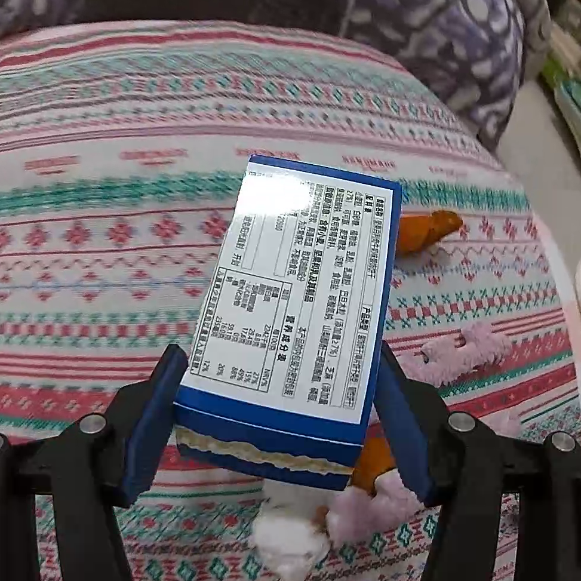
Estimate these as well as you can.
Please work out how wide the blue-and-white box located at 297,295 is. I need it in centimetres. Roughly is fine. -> 5
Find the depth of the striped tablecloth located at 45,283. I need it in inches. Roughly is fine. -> 7
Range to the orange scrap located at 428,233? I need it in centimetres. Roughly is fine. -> 21
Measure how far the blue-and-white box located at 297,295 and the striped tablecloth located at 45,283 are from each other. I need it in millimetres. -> 158
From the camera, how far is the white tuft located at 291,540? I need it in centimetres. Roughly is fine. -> 12
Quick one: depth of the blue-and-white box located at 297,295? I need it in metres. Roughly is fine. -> 0.11
